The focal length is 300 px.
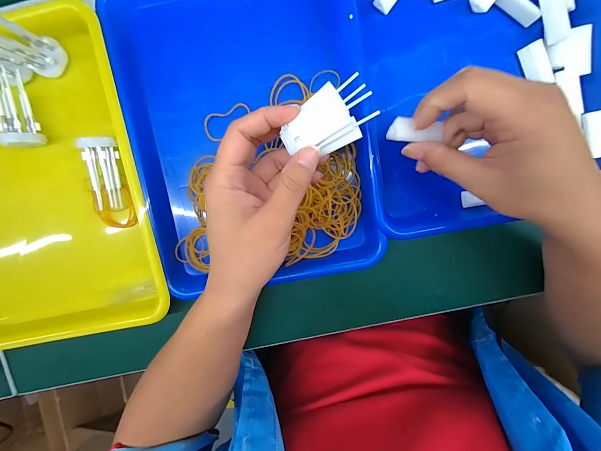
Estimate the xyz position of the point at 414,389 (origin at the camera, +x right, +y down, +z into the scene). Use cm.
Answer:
(11.4, 16.4, 29.8)

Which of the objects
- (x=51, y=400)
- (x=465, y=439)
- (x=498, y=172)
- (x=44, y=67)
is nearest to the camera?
(x=498, y=172)

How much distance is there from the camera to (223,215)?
22.8cm

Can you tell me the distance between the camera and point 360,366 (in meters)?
0.339

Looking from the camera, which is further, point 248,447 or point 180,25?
point 180,25

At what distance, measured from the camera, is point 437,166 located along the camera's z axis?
24.6 cm

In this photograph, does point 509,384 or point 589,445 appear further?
point 509,384

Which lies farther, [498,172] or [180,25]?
[180,25]

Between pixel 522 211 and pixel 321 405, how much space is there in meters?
0.266

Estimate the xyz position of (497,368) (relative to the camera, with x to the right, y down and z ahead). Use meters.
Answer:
(0.201, 0.146, 0.305)

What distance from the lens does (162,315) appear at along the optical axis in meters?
0.323

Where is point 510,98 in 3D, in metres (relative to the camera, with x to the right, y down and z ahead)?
(0.132, -0.080, 0.188)

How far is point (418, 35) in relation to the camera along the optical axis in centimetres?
31.7

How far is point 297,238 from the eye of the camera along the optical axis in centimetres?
33.3

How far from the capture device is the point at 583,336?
301mm

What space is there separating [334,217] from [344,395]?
190mm

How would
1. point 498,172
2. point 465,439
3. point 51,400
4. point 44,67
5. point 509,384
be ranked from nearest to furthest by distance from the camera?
point 498,172, point 465,439, point 509,384, point 44,67, point 51,400

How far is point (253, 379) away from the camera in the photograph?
34.1 centimetres

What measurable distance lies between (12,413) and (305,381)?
2.960 ft

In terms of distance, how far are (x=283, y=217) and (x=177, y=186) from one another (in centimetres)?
17.8

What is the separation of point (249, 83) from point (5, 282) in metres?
0.398

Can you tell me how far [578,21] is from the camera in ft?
0.979

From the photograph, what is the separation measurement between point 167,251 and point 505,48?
0.419 m
